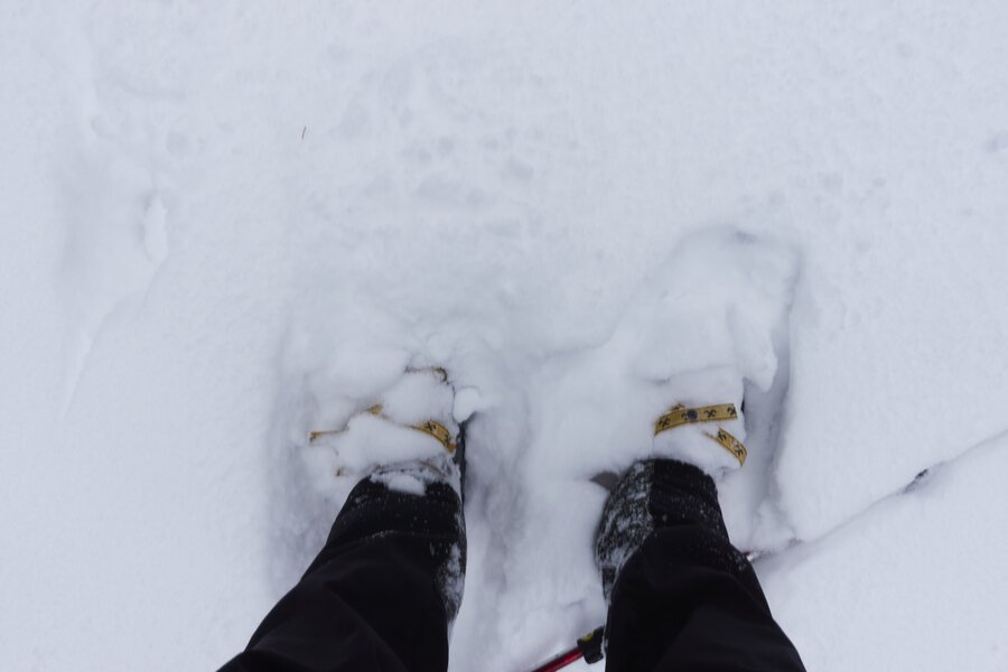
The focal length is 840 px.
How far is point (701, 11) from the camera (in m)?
0.774
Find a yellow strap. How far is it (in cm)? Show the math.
Pixel: (422, 427)
Endpoints: (308, 432), (450, 432)
Apparent size = 450 - 308 = 142 px
Physical size ≈ 13.0 cm
Depth = focal length · physical size / apparent size = 840 · 13.0 / 142 = 76.9 cm
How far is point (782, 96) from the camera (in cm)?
76.3
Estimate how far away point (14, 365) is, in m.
0.762
